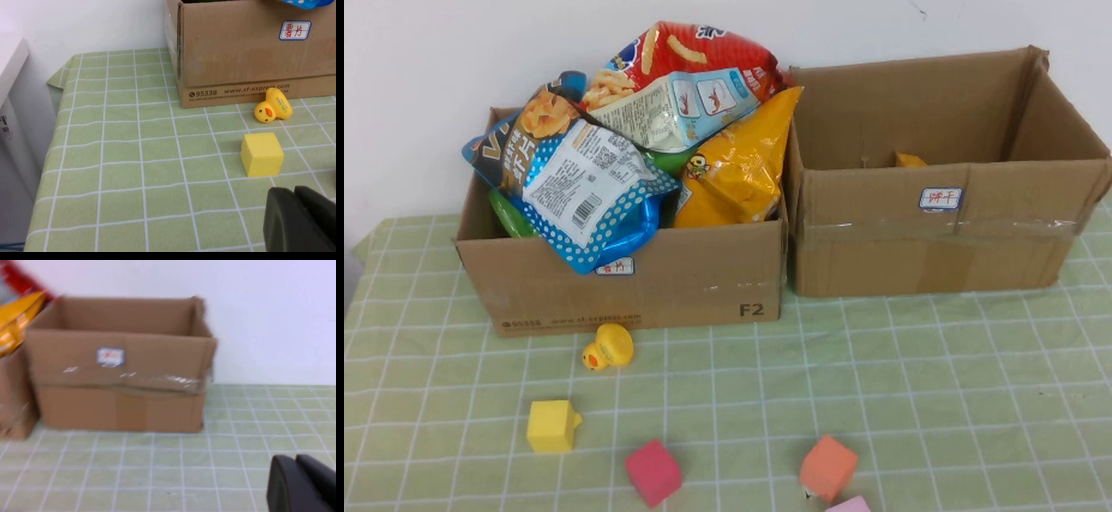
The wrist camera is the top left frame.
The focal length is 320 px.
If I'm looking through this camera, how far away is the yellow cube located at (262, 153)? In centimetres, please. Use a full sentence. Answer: The yellow cube located at (262, 153) has a depth from the camera of 35.0 centimetres.
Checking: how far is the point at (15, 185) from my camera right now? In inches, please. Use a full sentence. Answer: The z-distance from the camera to the point at (15, 185) is 33.4 inches.
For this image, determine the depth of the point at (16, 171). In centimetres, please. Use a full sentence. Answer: The point at (16, 171) is at a depth of 80.5 centimetres.
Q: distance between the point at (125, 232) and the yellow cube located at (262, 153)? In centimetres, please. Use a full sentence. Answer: Going straight from the point at (125, 232) to the yellow cube located at (262, 153) covers 16.9 centimetres.
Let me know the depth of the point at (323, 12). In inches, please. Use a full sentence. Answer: The camera is separated from the point at (323, 12) by 15.4 inches.
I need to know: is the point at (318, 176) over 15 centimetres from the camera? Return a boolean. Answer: True
